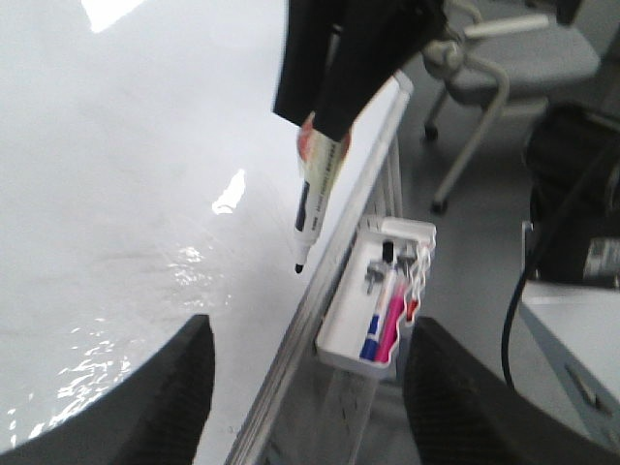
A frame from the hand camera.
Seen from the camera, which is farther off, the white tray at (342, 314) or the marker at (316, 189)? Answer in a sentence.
Looking at the white tray at (342, 314) and the marker at (316, 189), the one further back is the white tray.
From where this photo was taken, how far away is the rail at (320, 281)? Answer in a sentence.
The rail at (320, 281) appears at a camera distance of 0.406 m.
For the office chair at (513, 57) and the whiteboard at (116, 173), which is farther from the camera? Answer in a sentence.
Ranking the office chair at (513, 57) and the whiteboard at (116, 173) by depth, the farther comes out as the office chair.
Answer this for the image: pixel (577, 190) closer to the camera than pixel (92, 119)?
no
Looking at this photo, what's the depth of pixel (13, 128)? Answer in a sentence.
Pixel (13, 128) is at a depth of 0.307 m.
